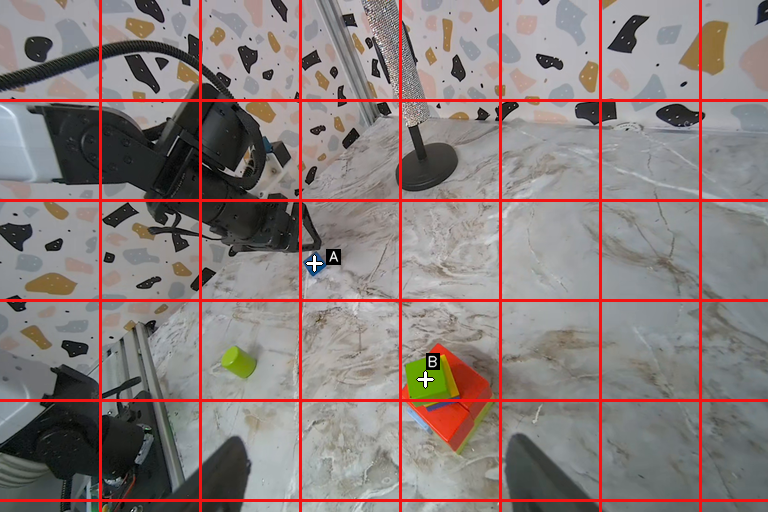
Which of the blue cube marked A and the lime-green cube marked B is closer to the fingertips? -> lime-green cube
